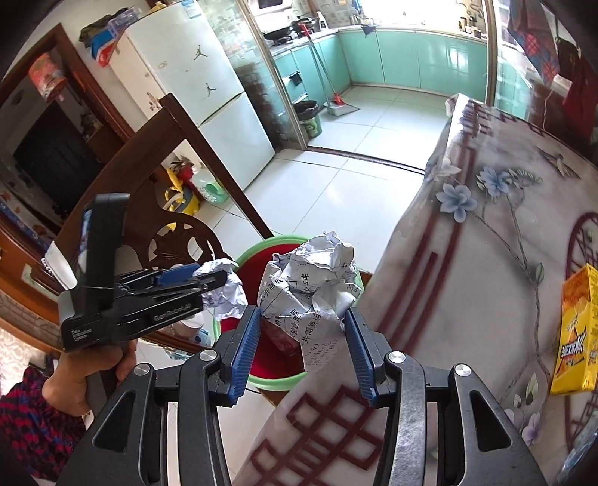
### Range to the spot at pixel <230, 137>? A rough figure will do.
roughly 53in

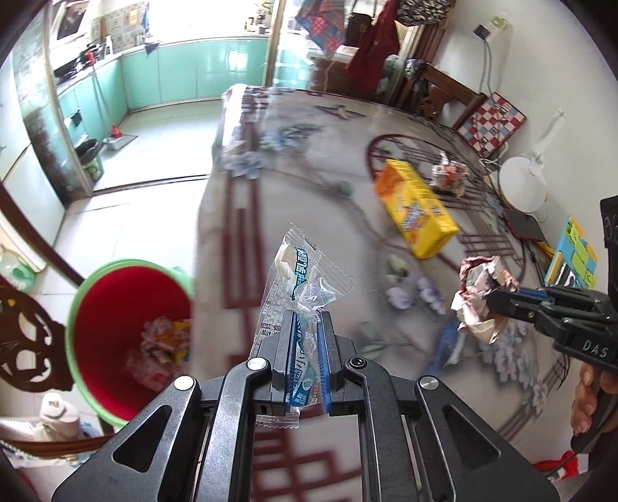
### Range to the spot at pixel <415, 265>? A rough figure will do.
roughly 11in

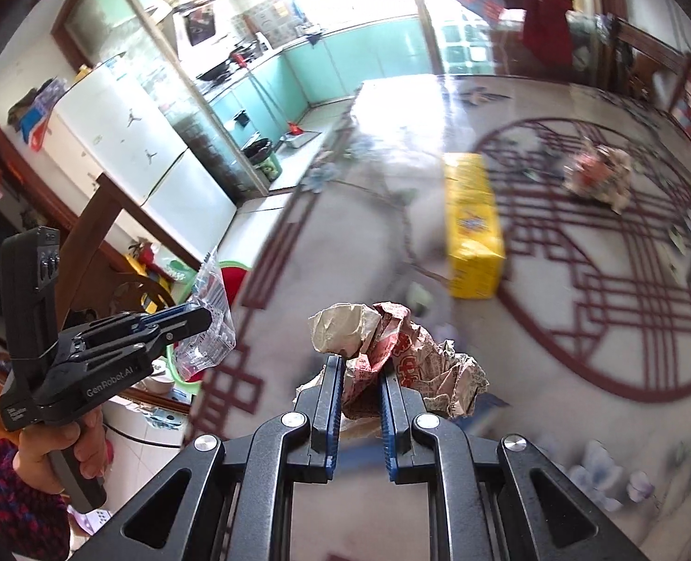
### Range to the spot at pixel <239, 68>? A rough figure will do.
roughly 70in

